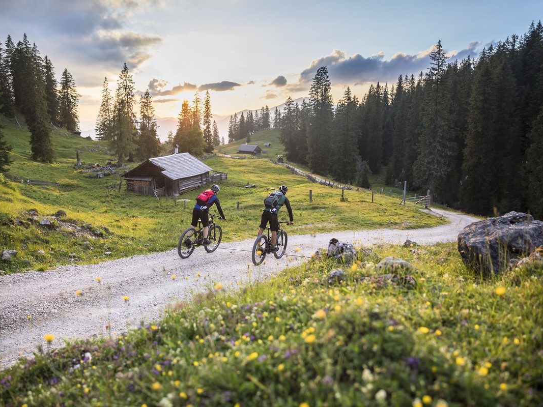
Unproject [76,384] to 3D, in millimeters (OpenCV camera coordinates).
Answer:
(-2646, 2452, 3810)

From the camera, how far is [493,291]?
4.36 metres

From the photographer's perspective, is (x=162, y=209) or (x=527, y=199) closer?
(x=162, y=209)

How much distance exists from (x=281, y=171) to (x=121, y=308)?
180 feet

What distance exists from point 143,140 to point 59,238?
49236 mm

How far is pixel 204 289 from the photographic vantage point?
7874 mm

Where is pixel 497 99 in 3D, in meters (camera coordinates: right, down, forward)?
(33.28, -15.32, 42.31)

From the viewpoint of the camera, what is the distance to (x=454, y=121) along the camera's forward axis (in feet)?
159

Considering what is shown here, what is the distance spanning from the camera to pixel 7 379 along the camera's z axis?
13.5 feet

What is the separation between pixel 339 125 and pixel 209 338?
64455 mm

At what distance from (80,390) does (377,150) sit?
78.8m

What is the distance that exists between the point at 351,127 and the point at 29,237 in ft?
196

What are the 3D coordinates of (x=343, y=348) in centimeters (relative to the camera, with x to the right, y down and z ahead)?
(72, 146, 288)

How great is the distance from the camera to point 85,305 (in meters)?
7.30

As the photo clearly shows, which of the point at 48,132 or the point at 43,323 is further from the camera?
the point at 48,132

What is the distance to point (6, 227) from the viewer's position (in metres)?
11.0

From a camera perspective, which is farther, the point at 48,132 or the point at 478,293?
the point at 48,132

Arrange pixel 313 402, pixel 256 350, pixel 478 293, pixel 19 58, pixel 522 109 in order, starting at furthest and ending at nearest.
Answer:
pixel 19 58, pixel 522 109, pixel 478 293, pixel 256 350, pixel 313 402

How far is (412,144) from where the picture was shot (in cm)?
5865

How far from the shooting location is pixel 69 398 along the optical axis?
350 centimetres

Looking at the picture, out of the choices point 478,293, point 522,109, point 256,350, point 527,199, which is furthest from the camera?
point 522,109

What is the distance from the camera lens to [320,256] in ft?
29.7

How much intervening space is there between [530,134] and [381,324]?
4449 cm
